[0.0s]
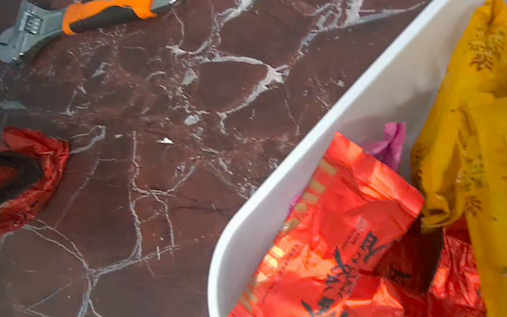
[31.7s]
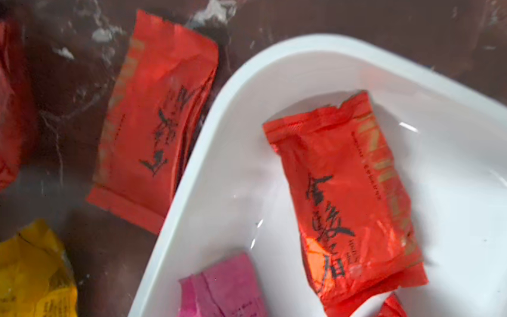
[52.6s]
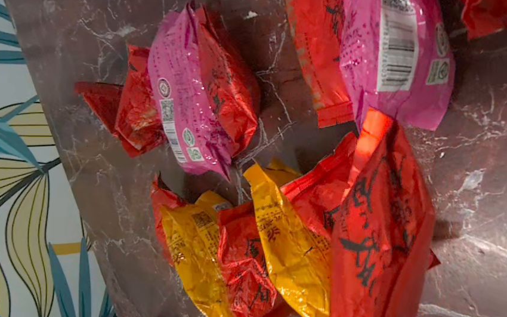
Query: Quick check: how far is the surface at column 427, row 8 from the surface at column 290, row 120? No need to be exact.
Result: 14cm
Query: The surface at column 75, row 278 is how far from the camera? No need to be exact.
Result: 73cm
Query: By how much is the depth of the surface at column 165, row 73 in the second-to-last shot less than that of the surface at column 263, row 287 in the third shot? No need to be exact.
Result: 5cm
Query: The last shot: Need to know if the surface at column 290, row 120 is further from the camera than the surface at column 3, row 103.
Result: no
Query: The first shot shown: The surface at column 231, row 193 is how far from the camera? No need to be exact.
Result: 30cm
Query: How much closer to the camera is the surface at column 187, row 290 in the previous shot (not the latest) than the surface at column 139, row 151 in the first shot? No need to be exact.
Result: 16cm
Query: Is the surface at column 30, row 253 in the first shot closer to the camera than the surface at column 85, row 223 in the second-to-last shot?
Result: no
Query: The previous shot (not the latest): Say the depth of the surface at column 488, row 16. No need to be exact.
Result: 18cm
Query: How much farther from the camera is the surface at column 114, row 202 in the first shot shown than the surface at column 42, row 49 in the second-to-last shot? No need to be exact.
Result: 7cm
